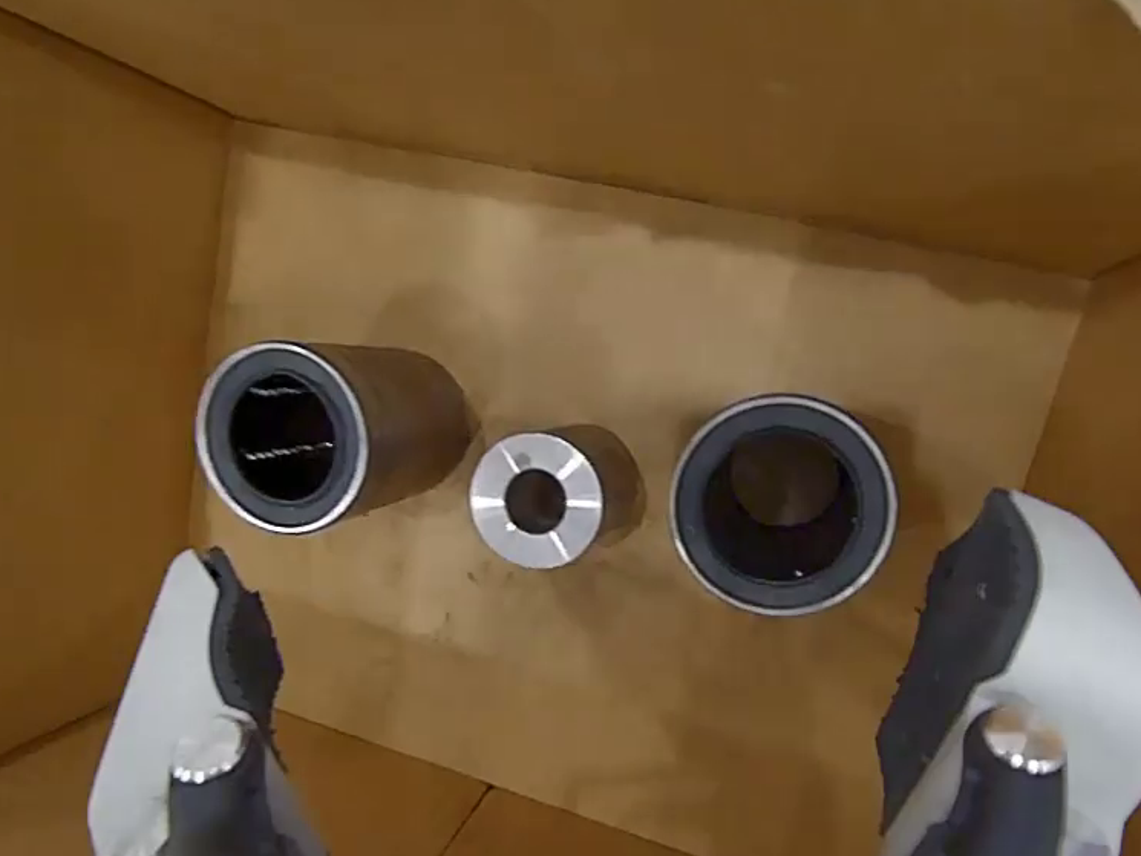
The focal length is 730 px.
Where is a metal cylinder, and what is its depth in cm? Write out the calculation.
Pixel: (307, 435)
Opposite edges: (196, 437), (469, 437)
Apparent span = 469 - 196 = 273 px
Actual span ~ 7.9 cm
Depth = focal length * actual span / apparent span = 730 * 7.9 / 273 = 21.1 cm
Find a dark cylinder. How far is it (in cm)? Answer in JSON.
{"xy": [783, 490], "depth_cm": 22.3}
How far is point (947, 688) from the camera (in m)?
0.089
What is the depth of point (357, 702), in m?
0.280
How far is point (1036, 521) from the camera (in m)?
0.094
